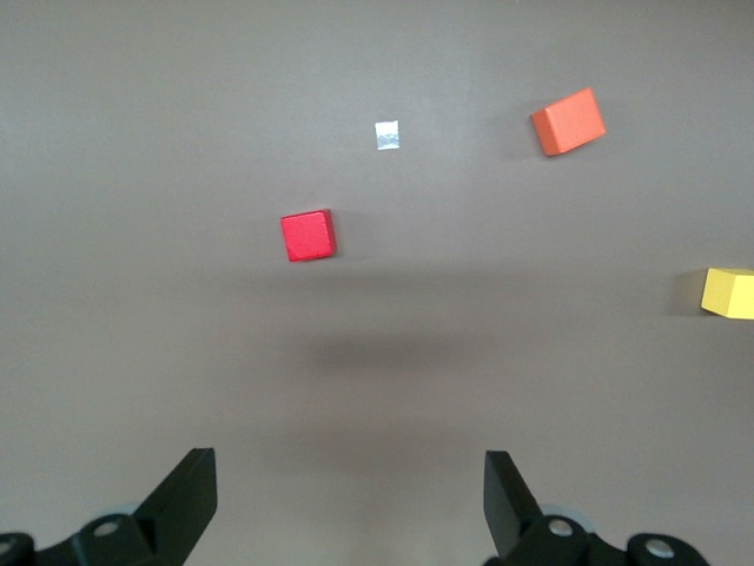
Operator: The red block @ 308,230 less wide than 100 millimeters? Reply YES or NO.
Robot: YES
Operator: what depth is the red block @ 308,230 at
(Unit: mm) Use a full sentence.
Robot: In camera coordinates, the red block @ 308,230 has a depth of 486 millimeters.
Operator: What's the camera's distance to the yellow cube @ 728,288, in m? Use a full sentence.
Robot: Along the camera's viewing axis, the yellow cube @ 728,288 is 0.51 meters out.
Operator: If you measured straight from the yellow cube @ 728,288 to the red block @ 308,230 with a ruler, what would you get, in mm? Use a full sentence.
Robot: Going straight from the yellow cube @ 728,288 to the red block @ 308,230 covers 473 millimeters.
